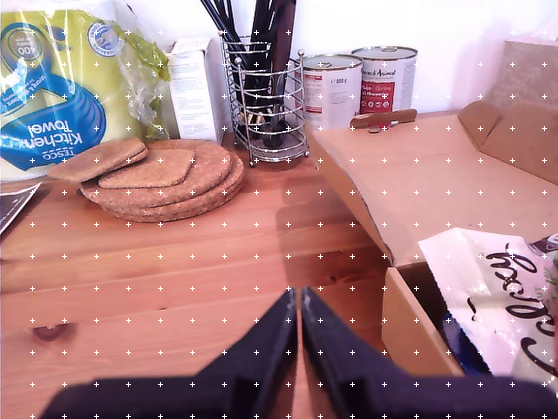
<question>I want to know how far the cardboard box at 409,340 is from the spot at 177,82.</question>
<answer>Approximately 460 millimeters</answer>
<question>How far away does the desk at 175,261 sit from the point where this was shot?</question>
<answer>Approximately 348 millimeters</answer>
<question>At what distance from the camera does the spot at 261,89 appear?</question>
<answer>Approximately 543 millimeters</answer>
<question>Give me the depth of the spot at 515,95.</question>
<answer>Approximately 655 millimeters</answer>
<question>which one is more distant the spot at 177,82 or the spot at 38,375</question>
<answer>The spot at 177,82</answer>
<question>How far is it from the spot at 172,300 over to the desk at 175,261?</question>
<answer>Approximately 49 millimeters</answer>
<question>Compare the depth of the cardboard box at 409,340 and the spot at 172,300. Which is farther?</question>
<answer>The spot at 172,300</answer>
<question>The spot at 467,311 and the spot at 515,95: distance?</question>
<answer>Approximately 597 millimeters</answer>
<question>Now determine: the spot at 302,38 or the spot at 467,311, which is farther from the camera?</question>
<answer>The spot at 302,38</answer>
